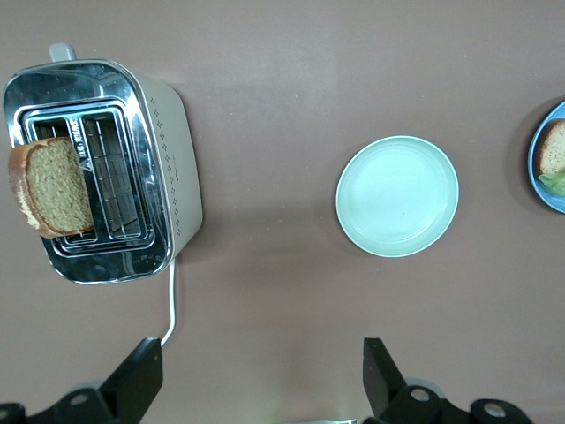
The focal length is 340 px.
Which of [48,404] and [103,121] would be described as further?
[48,404]

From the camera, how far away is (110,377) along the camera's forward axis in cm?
11.7

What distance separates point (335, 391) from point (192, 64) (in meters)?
0.635

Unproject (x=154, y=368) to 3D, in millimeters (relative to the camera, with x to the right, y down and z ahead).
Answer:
(-55, 64, 143)

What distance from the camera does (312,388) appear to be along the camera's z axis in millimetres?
657

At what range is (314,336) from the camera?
0.631 metres

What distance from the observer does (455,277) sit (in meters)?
0.609

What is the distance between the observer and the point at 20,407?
0.100 m

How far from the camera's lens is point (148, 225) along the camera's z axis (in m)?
0.392

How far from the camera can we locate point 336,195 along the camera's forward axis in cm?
55.1

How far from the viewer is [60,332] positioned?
620 millimetres

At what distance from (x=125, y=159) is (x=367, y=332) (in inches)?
19.73

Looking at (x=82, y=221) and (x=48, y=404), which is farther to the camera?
(x=48, y=404)

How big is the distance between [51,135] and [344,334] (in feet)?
1.786

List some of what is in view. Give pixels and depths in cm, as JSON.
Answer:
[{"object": "toaster", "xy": [172, 167], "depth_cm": 42.2}]

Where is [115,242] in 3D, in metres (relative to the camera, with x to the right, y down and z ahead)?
(-0.197, 0.031, 0.394)

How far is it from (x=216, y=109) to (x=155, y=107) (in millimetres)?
152

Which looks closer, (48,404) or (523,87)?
(523,87)
